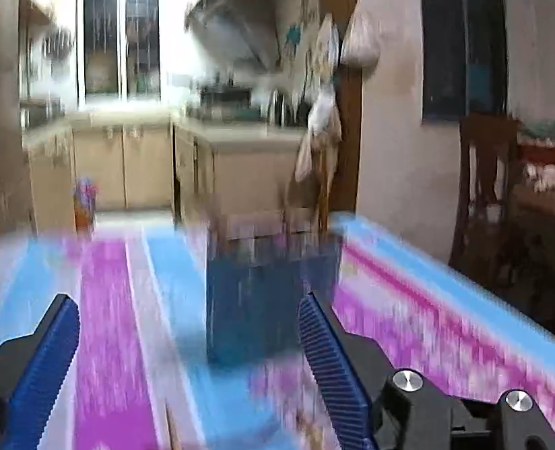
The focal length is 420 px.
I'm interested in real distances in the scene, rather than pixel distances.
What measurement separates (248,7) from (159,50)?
1.508m

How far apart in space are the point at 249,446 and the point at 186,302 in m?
0.263

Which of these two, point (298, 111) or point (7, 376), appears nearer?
point (7, 376)

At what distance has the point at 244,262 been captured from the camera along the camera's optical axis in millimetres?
382

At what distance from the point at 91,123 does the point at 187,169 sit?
1061 mm

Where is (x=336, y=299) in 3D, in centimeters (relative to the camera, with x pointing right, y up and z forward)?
(8.7, -10.7, 58.7)

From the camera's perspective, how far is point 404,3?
1617 mm

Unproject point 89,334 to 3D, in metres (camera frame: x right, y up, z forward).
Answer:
(-0.218, -0.136, 0.449)

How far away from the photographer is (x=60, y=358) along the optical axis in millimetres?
92

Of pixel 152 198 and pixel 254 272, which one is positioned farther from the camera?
pixel 152 198

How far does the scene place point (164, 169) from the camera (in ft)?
10.319

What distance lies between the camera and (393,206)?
1.885 m

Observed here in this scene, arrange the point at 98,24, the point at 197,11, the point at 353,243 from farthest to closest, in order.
the point at 98,24 > the point at 197,11 > the point at 353,243

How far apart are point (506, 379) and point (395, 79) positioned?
1541mm

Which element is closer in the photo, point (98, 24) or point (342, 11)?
point (342, 11)

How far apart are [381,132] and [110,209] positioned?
2.270 metres

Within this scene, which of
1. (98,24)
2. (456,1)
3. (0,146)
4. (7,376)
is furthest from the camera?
(98,24)

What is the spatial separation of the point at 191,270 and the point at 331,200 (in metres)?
1.302

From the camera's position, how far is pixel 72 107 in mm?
3117

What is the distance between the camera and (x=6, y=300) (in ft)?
1.594

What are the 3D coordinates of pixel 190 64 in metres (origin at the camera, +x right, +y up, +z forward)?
(-0.723, 1.389, 3.352)

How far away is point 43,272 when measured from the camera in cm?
57.9

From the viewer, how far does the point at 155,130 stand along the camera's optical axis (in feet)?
9.947
